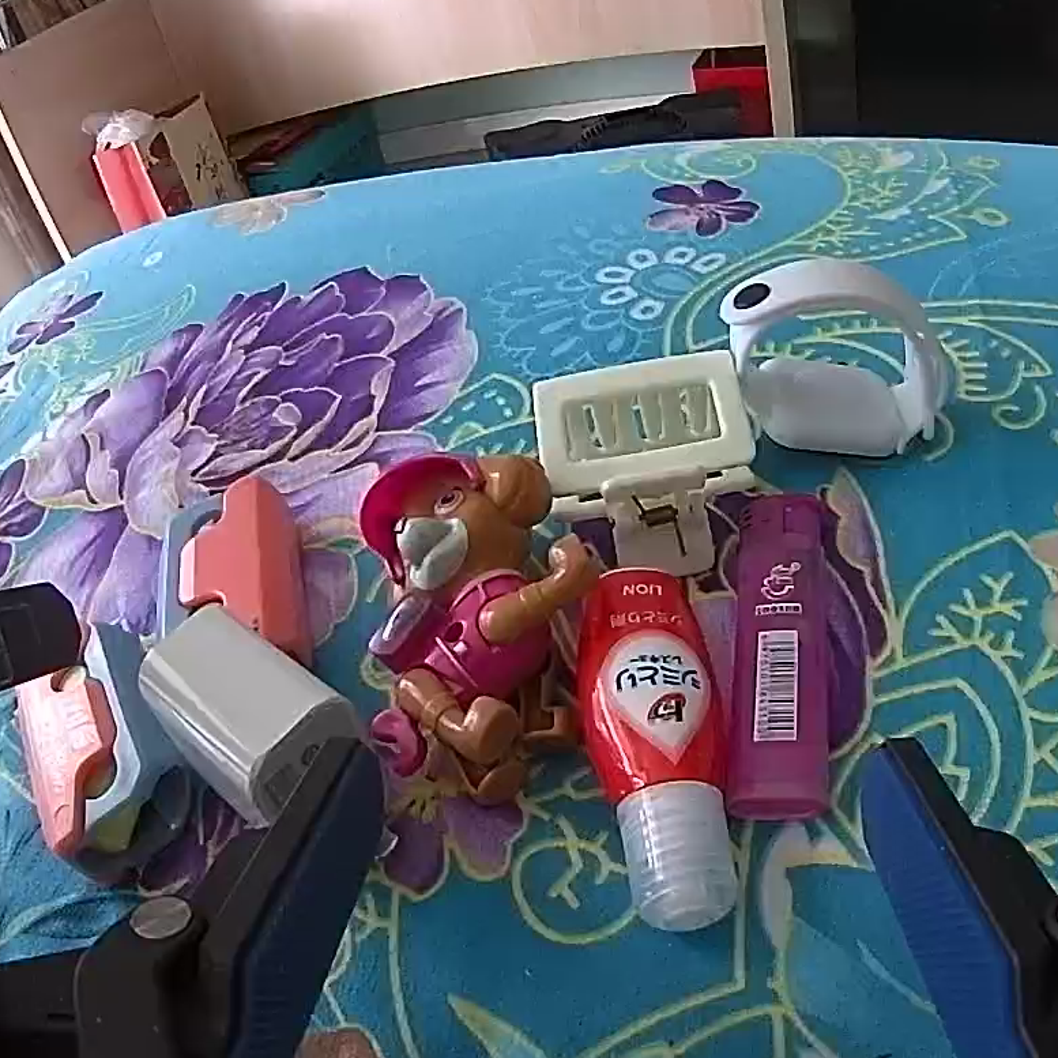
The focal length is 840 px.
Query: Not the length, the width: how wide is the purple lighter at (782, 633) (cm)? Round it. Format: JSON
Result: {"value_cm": 2}
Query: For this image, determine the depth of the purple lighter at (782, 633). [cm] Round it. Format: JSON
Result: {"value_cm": 17}
